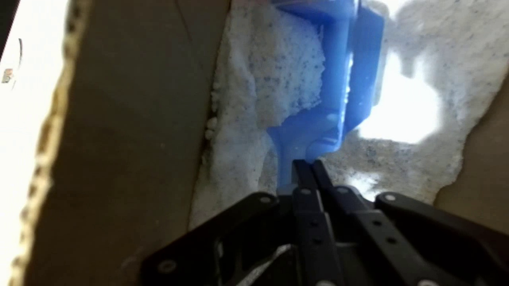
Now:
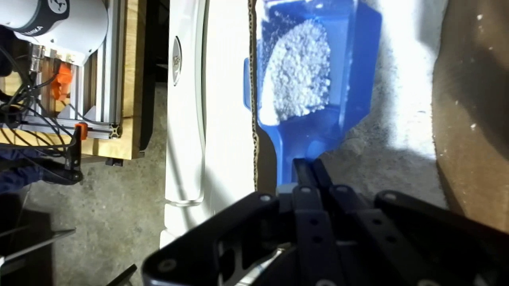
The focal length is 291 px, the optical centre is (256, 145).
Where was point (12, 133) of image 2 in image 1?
out of view
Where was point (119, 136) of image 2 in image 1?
out of view
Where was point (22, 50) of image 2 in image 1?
out of view
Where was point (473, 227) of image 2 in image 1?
on the gripper
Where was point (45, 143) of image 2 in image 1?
out of view
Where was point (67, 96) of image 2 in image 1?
out of view
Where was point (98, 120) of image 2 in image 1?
out of view
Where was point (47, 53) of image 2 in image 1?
out of view
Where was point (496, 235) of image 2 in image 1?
on the gripper
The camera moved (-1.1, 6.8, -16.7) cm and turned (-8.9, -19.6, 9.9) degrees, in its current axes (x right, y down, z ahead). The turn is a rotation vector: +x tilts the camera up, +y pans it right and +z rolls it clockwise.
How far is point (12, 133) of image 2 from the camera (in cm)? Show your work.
In image 1: out of view, so can't triangulate
Estimated depth: about 74.2 cm
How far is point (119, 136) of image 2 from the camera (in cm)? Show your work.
In image 1: out of view, so can't triangulate
Estimated depth: about 65.8 cm
